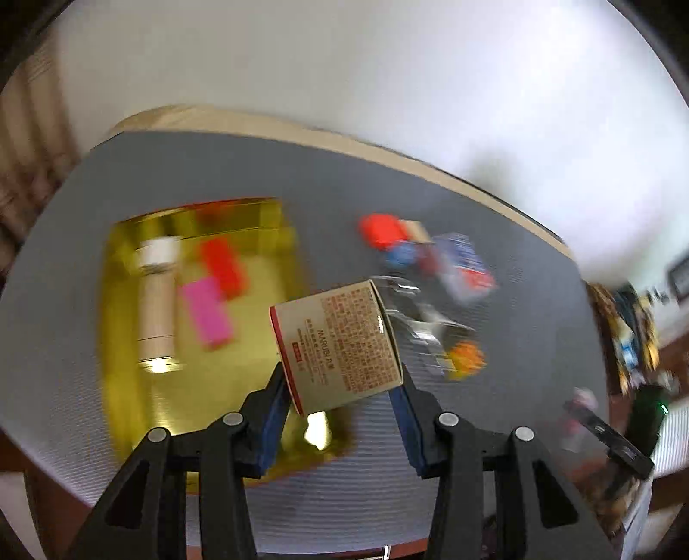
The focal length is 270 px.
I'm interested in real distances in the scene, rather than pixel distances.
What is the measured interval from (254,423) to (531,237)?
2.150 feet

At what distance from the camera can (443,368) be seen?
0.262 metres

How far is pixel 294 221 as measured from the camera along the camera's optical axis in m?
0.311

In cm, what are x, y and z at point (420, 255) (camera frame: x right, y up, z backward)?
(10.2, 5.2, -32.8)

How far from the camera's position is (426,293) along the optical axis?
310mm

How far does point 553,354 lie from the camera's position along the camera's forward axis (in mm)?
358

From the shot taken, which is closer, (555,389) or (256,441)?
(256,441)

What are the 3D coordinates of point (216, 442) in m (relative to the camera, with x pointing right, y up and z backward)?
(-0.037, -0.044, -0.064)

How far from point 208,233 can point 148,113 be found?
39.2cm

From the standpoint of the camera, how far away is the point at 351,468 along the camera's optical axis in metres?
0.197

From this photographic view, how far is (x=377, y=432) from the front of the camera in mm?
217

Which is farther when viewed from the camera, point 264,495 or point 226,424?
point 264,495

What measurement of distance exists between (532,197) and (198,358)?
717 millimetres

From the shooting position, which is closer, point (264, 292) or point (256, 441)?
point (256, 441)

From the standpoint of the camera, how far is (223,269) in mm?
249

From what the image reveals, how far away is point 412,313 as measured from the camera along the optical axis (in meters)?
0.287

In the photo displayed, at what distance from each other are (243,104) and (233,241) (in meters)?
0.329

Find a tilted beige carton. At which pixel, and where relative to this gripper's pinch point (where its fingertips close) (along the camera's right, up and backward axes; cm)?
(337, 347), offset (-0.1, 1.6, 3.7)
